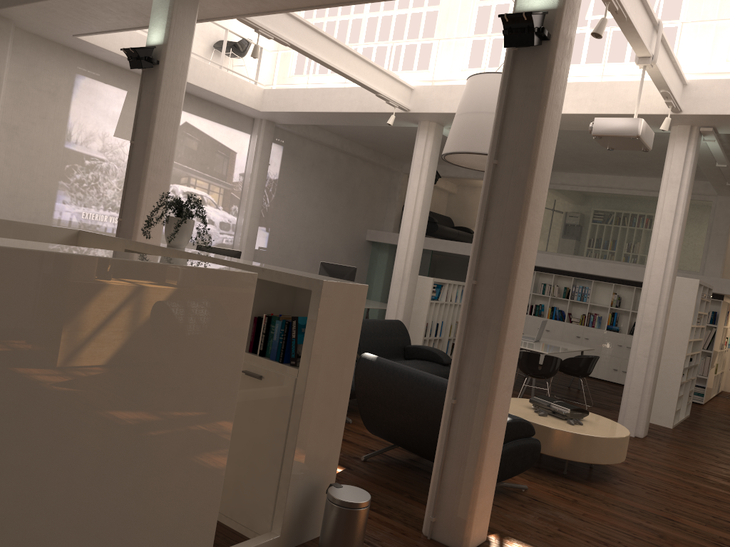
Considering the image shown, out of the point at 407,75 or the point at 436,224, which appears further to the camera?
the point at 436,224

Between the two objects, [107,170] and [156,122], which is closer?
[156,122]

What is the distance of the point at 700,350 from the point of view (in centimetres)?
1288

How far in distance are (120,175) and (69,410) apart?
1090 cm

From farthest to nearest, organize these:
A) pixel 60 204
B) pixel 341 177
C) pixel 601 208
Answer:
pixel 341 177, pixel 601 208, pixel 60 204

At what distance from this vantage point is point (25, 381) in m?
2.74

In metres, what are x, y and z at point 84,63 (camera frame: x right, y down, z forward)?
(-5.29, -3.97, 11.92)

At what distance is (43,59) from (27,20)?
1.07m

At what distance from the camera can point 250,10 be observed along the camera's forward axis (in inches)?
320

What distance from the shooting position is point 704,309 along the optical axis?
1239cm

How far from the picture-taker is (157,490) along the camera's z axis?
3418mm

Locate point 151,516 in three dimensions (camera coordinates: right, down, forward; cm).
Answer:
(-115, 131, 341)

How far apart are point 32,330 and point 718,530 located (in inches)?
260

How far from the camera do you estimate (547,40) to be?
15.6 feet

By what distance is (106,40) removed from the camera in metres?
11.2

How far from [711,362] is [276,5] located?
12659 mm

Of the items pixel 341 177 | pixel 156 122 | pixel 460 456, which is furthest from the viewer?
pixel 341 177

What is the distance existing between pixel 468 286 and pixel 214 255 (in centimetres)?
215

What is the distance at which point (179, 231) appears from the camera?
556 centimetres

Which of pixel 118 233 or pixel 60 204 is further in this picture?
pixel 60 204

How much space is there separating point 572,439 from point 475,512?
2.66 m

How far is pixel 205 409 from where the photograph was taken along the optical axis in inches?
142

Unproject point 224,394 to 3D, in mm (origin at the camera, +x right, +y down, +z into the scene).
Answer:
(-827, 714, 3712)
